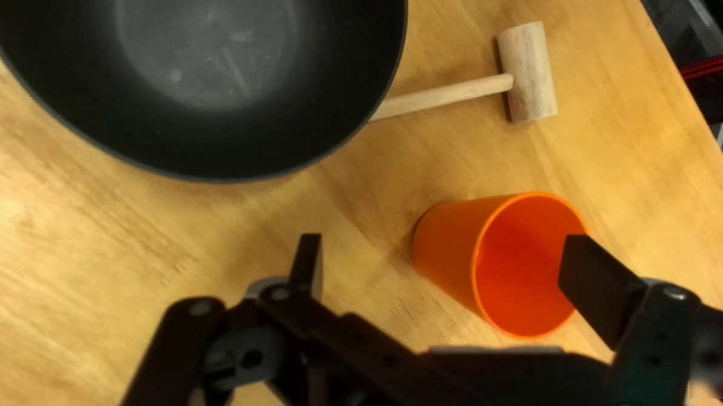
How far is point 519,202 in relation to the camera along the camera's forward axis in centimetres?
24.5

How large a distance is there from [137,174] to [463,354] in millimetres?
201

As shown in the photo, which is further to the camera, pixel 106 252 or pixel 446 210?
pixel 446 210

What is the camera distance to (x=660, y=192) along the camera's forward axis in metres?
0.379

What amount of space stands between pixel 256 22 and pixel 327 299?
0.167 m

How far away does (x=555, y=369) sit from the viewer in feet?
0.297

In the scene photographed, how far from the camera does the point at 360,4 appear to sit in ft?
0.764

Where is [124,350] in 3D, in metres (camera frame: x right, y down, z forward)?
(-0.125, 0.078, 0.235)

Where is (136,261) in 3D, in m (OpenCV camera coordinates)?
(-0.119, 0.031, 0.235)

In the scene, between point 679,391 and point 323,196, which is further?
point 323,196

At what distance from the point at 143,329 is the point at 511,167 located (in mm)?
257

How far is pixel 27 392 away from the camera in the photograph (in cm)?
22.1

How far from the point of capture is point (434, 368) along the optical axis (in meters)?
0.079

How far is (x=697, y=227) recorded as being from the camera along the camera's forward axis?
400mm

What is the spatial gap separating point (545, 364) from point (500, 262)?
211 mm

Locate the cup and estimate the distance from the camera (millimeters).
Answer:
(450, 243), 242 millimeters

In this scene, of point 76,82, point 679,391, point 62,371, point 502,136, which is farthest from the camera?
point 502,136

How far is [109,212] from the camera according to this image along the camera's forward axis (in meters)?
0.229
